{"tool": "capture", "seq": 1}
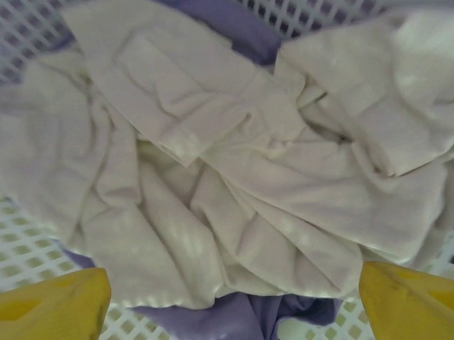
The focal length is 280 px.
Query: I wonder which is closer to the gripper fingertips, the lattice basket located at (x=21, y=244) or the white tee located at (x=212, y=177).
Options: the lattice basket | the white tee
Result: the white tee
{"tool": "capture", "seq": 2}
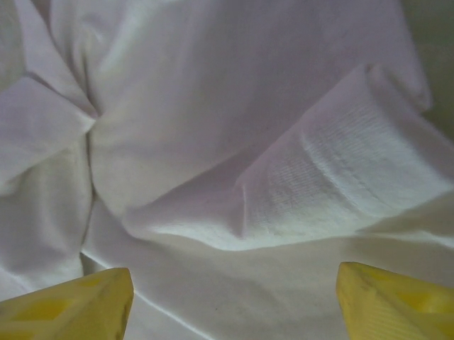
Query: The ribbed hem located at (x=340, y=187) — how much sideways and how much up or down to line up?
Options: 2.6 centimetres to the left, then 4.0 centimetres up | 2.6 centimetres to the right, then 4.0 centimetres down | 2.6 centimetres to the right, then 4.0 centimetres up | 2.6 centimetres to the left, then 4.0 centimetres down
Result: 2.6 centimetres to the right, then 4.0 centimetres up
